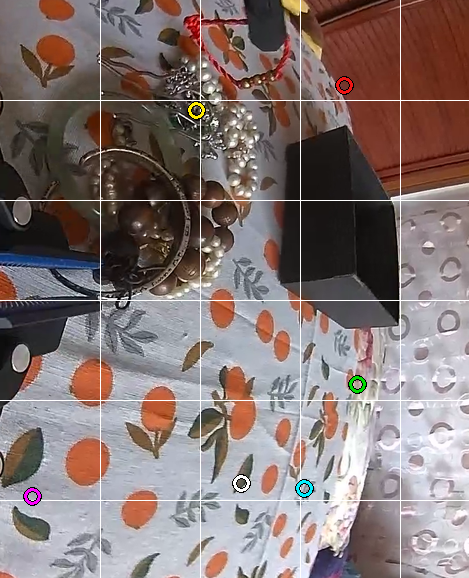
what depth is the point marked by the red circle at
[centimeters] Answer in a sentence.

The estimated depth of the point marked by the red circle from the camera is 95.3 cm.

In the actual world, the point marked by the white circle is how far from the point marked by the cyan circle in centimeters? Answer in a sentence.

A string stretched from the point marked by the white circle to the point marked by the cyan circle would measure 9.7 cm.

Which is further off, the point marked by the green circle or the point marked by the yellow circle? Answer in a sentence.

From the camera's viewpoint, the farther of the point marked by the green circle and the point marked by the yellow circle is the point marked by the green circle.

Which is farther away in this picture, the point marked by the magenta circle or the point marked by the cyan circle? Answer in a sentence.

Between the point marked by the magenta circle and the point marked by the cyan circle, the more distant from the lens is the point marked by the cyan circle.

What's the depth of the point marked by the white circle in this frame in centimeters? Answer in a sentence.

From the viewpoint of this photo, the point marked by the white circle is 20.0 cm away.

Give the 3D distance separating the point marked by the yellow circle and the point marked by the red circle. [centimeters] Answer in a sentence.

In the real scene, the point marked by the yellow circle and the point marked by the red circle are separated by 101.6 cm, point to point.

